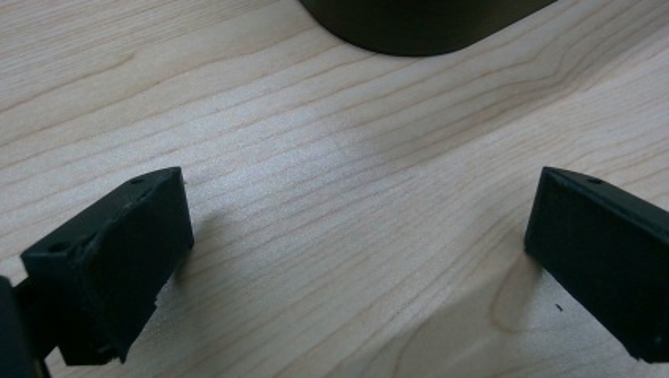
1. What's the distance to the spot at (551, 350) from the camera position? Measure in mm. Reply in plain English.
Estimated at 88 mm.
2. what depth is the spot at (242, 315) at
Measure in mm. Reply in plain English.
89 mm.
3. What distance is the spot at (267, 153) from the camera at? Measure in mm. Reply in plain English.
Looks like 107 mm.
4. Range to the spot at (21, 115)? Measure in mm. Reply in plain English.
I'd estimate 111 mm.
5. Quick one: depth of the spot at (311, 227)? Measure in mm. Reply in plain English.
Depth: 99 mm.
6. The spot at (272, 202) — depth? Measure in mm. Reply in plain English.
It's 101 mm away.
7. Estimate the distance from the camera to the spot at (368, 175). Measure in mm. Reply in plain English.
The spot at (368, 175) sits about 105 mm away.
